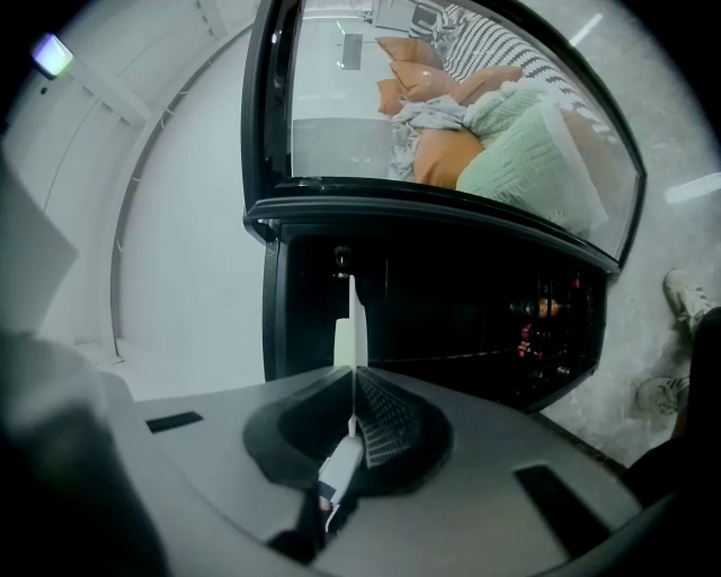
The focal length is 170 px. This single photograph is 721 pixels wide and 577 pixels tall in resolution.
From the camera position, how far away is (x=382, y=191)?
15.8 centimetres

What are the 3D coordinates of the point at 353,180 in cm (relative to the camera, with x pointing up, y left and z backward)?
(10.7, 0.7, -15.6)

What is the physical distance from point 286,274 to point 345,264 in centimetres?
9.1

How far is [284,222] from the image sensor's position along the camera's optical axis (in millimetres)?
207

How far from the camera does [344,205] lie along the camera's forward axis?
156 millimetres

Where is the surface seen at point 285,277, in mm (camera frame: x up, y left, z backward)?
(11, 97, -210)

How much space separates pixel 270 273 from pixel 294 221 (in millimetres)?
75

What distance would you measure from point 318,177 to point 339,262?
0.130m

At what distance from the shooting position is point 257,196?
14.4cm

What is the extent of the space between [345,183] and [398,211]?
61 millimetres

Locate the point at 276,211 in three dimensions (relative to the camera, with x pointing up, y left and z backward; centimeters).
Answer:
(7.5, 8.4, -15.2)

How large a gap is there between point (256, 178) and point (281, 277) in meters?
0.120

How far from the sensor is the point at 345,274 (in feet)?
0.889

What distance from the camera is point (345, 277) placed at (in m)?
0.273

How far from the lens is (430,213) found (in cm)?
16.3

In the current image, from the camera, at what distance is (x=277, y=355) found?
206mm

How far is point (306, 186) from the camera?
0.153 m
